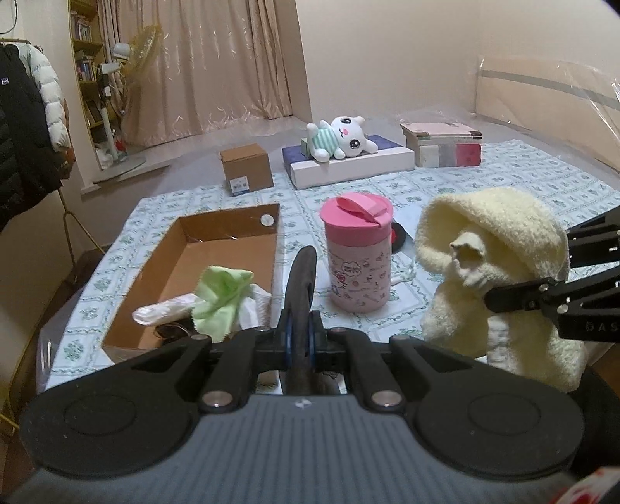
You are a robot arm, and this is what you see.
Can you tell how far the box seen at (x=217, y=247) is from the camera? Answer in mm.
546
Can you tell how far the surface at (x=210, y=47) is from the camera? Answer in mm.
1759
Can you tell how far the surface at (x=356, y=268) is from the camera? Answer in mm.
342
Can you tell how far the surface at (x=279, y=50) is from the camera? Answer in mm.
1814
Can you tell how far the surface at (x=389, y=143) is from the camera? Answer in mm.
853
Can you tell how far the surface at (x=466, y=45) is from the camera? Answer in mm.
1381
